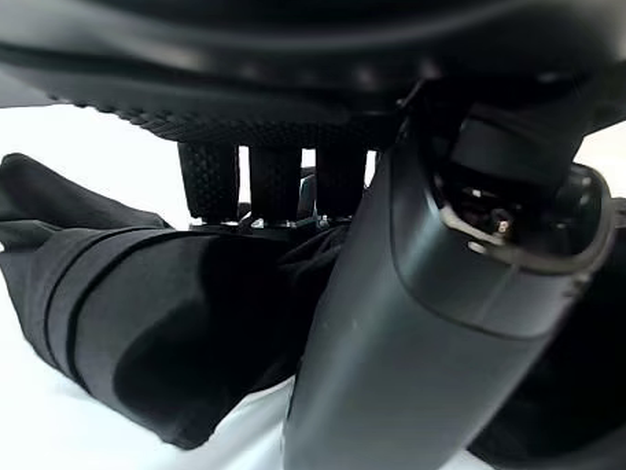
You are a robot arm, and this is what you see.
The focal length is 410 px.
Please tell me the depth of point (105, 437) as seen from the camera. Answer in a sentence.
From the lens, point (105, 437) is about 11.7 centimetres away.
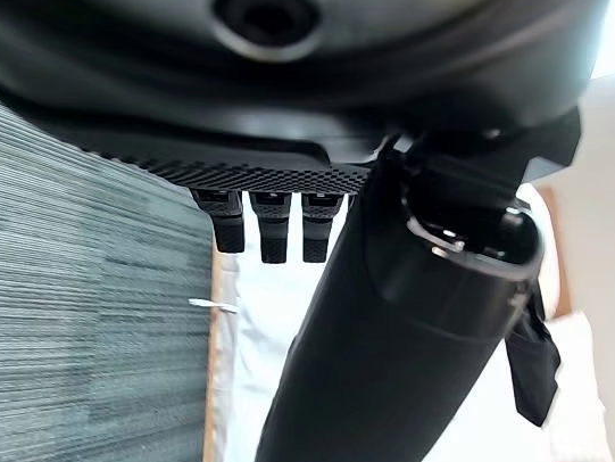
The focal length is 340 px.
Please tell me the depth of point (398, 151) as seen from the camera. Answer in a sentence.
From the lens, point (398, 151) is about 6.4 centimetres away.
